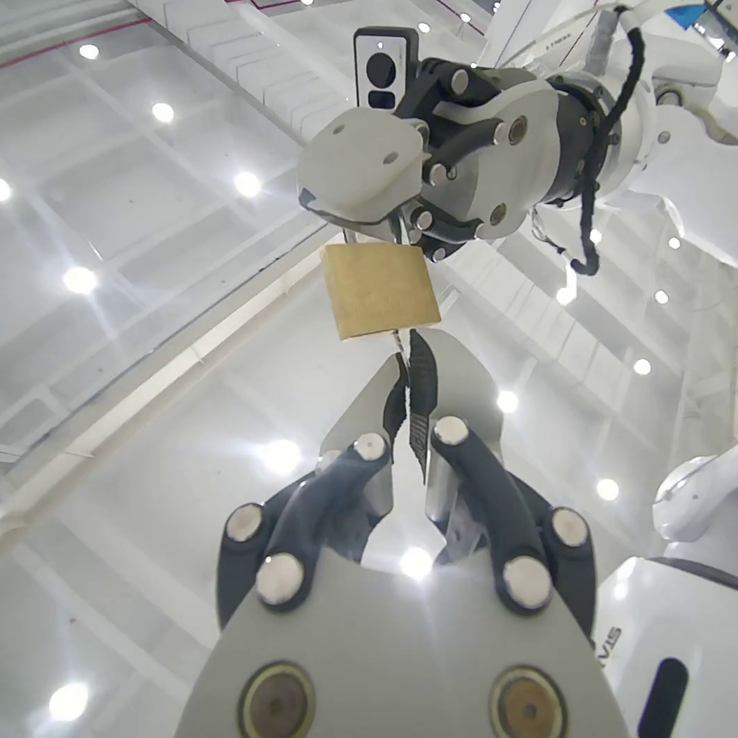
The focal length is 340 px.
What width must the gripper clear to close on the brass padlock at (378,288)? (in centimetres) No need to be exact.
4 cm
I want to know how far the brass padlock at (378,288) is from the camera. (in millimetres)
138 mm
